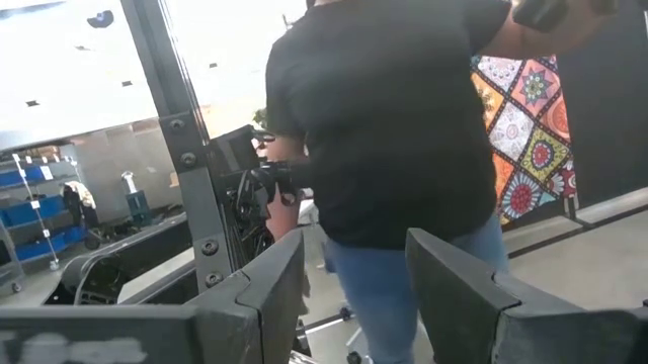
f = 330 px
Measured from the camera, pixel (596, 270) is 1.76 m away.
Pixel (509, 190) lies at roughly 2.21 m from the camera.
Measured from the camera, pixel (508, 248) is 2.17 m away.
The camera is separated from pixel (351, 134) by 0.62 m.
From where the picture was taken, pixel (6, 139) is about 4.22 m away.
Pixel (351, 134) and pixel (555, 90) are 2.23 m apart.
